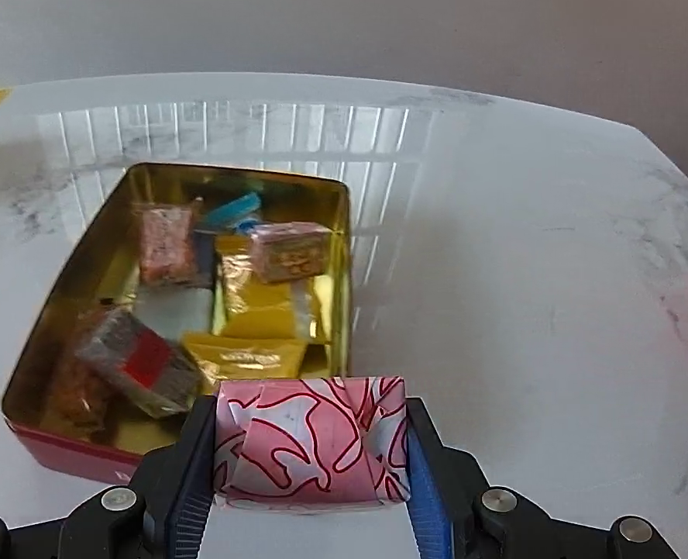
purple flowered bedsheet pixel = No purple flowered bedsheet in this image
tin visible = Yes
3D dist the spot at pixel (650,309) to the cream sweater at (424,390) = Not in view
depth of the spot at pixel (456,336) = 33.6 centimeters
